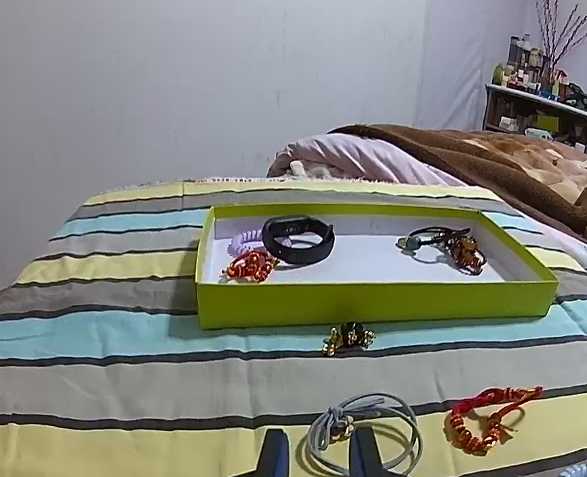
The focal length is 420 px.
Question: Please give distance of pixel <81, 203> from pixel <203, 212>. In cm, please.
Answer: 98.1 cm

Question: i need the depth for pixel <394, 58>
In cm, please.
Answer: 177.9 cm

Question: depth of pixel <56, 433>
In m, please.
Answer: 0.180 m

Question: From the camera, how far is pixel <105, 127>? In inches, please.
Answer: 47.6 in

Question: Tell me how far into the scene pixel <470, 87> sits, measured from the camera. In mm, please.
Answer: 2176 mm

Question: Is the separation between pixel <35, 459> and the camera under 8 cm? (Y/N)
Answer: N

